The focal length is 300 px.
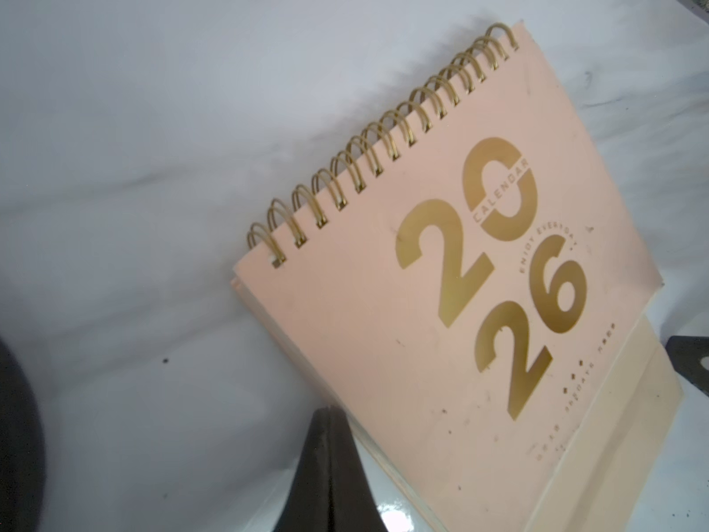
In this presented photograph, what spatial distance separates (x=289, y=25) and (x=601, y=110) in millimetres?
171

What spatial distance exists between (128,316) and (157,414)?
2.6 centimetres

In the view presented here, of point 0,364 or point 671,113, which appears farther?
point 671,113

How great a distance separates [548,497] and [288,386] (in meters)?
0.11

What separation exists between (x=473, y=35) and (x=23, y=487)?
0.652ft

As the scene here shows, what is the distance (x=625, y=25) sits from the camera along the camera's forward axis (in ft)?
0.60

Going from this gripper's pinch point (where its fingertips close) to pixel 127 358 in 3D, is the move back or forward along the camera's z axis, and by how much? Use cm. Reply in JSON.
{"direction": "back", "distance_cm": 2.1}

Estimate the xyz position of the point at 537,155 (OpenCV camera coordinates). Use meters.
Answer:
(0.071, -0.041, 0.122)

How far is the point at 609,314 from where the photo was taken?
139 millimetres

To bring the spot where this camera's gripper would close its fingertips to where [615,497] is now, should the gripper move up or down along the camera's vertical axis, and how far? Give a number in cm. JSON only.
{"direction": "down", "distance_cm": 5.2}

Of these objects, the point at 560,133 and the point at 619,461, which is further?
the point at 619,461

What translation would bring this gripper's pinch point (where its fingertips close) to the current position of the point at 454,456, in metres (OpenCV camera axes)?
(0.039, 0.007, 0.001)

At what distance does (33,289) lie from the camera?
0.218 ft

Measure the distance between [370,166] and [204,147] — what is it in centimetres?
4.9

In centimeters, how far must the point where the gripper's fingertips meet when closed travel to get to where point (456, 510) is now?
4.6

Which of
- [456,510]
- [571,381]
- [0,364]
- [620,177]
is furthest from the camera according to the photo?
[620,177]

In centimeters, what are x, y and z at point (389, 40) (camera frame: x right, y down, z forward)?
(1.3, -8.0, 11.2)

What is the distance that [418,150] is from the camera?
97mm

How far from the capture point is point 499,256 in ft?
0.36

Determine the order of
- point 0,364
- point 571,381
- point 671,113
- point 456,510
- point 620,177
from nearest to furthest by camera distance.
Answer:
point 0,364 < point 456,510 < point 571,381 < point 620,177 < point 671,113

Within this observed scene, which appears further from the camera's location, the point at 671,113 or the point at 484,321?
the point at 671,113

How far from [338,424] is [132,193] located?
3.24 inches

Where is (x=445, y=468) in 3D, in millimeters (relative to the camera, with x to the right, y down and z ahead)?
(28, 59, 96)

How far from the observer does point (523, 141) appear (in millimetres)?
119

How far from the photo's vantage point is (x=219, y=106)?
86mm

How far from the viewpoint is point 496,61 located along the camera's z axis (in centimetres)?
11.4

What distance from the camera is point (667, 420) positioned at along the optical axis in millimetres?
178
